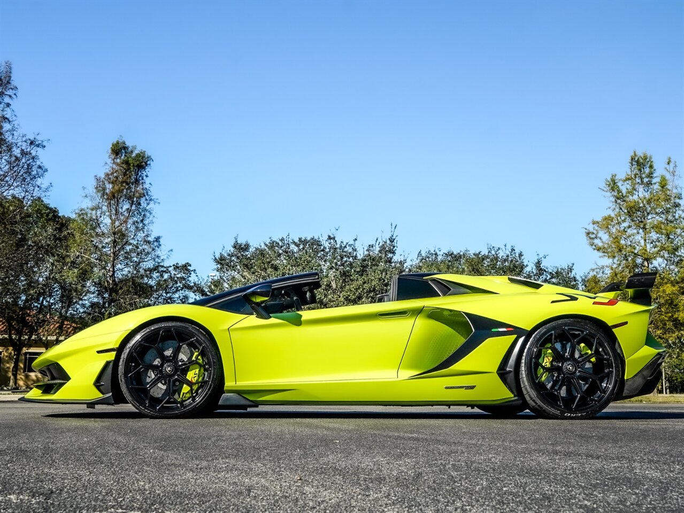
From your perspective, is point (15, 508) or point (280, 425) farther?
point (280, 425)

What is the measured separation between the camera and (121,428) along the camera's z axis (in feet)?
14.6

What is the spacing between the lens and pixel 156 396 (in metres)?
5.46

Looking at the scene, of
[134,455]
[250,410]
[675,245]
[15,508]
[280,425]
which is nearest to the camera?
[15,508]

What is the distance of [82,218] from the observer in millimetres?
35312

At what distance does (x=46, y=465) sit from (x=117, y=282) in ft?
107

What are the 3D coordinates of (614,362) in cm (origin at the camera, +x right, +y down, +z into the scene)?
(218, 85, 549)

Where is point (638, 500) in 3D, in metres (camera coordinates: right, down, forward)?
(1.00, 0.83, 2.31)

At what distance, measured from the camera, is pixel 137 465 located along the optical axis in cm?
295

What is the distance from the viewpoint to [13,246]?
24.5 m

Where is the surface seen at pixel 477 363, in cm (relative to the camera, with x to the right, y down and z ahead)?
(108, 85, 546)

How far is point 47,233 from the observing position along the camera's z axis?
3234 centimetres

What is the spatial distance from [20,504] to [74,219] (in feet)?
122

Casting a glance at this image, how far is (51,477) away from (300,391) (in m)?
2.85

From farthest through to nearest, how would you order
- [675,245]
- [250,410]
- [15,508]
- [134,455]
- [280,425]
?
[675,245]
[250,410]
[280,425]
[134,455]
[15,508]

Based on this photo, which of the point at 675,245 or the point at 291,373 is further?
the point at 675,245

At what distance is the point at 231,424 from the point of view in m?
4.84

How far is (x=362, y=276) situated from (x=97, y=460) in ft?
86.3

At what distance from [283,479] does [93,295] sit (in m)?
32.2

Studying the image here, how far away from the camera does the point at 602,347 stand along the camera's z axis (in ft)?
18.1

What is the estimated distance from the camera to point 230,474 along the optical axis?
273 cm

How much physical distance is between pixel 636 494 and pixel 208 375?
3667mm
